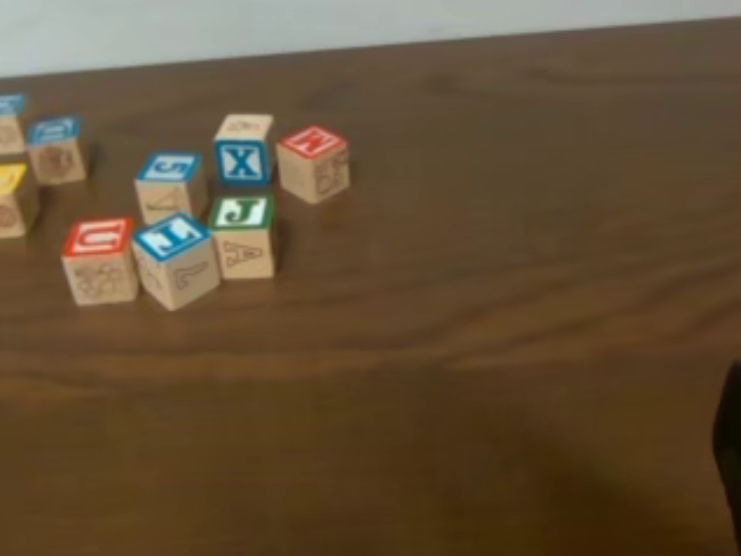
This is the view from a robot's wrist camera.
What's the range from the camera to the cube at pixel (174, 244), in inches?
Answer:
14.0 in
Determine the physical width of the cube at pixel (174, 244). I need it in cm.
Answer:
3.6 cm
